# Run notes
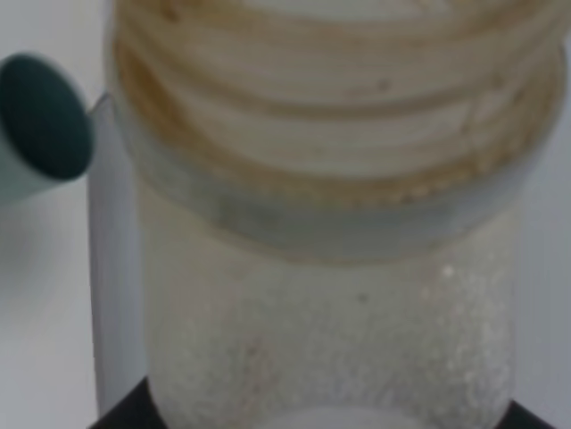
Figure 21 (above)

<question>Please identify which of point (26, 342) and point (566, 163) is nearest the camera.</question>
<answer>Point (26, 342) is closest.</answer>
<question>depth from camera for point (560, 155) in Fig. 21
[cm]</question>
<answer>50.1 cm from the camera.</answer>
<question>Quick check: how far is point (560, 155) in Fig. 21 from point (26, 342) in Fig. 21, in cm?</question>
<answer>I get 47.4 cm.</answer>
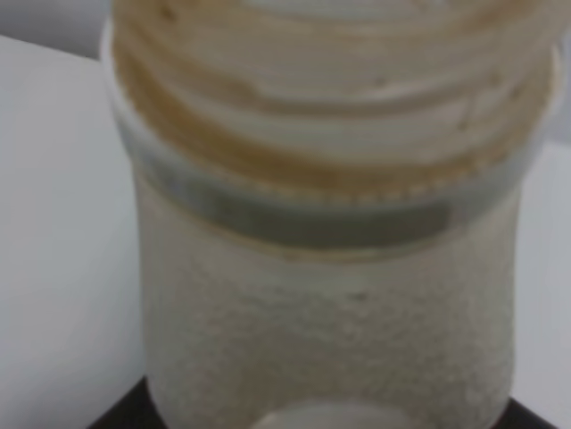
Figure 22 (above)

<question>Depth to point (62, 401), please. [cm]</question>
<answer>18.4 cm, roughly.</answer>
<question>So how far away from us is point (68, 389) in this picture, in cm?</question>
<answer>18.7 cm from the camera.</answer>
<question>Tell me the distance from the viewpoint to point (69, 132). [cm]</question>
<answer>28.3 cm or so.</answer>
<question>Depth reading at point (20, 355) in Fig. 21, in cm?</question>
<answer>36.7 cm, roughly.</answer>
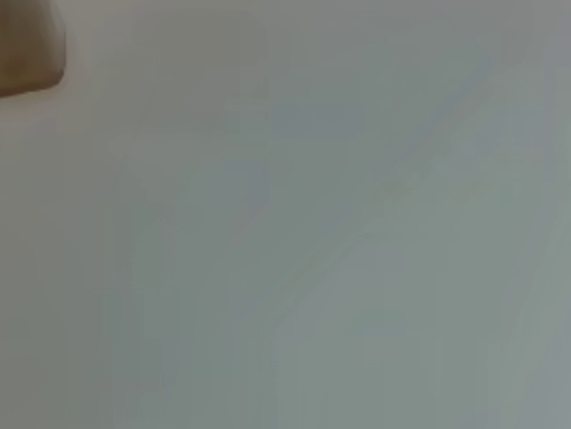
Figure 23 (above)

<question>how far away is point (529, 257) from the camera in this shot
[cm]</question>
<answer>It's 42.5 cm away.</answer>
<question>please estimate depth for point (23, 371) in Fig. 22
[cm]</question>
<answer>Estimated at 19.2 cm.</answer>
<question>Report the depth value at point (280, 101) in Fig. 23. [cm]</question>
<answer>Around 48.3 cm.</answer>
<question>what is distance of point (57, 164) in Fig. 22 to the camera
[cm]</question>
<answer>26.7 cm from the camera.</answer>
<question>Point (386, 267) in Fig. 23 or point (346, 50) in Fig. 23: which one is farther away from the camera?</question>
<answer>Farther: point (346, 50) in Fig. 23</answer>
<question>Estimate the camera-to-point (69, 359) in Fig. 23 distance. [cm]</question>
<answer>40.4 cm.</answer>
